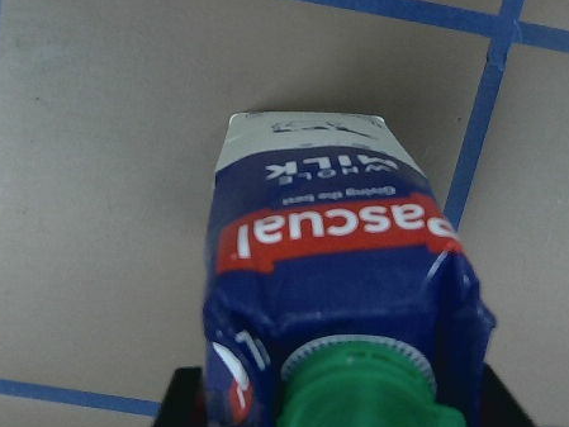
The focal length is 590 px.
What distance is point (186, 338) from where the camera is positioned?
1.075ft

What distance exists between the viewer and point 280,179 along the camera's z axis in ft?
0.505

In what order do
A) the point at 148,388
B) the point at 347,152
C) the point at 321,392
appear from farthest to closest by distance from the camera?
the point at 148,388
the point at 347,152
the point at 321,392

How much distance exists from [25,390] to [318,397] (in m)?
0.281

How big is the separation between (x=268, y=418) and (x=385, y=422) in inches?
0.89

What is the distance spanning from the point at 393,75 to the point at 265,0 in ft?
0.228

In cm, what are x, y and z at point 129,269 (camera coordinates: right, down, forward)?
(-8.1, 2.9, 31.2)

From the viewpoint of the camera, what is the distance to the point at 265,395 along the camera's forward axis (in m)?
0.117

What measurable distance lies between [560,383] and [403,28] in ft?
0.719

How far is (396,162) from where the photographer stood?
6.60 inches

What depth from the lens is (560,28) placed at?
27.0cm

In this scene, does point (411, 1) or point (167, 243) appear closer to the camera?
point (411, 1)

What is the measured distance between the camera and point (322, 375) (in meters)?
0.112

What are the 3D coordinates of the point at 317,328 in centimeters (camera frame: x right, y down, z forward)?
(0.6, 2.2, 11.7)

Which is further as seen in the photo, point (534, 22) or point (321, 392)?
point (534, 22)

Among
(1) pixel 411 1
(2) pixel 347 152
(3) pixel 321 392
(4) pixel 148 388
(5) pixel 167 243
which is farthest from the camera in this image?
(4) pixel 148 388

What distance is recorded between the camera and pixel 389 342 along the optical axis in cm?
11.7

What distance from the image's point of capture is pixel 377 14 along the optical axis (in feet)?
0.877

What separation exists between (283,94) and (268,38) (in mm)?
27

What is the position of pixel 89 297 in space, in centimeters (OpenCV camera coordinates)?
(-10.4, 4.4, 31.8)

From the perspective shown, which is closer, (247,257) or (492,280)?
(247,257)

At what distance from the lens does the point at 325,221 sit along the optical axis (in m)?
0.129

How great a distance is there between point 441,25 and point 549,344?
185 mm
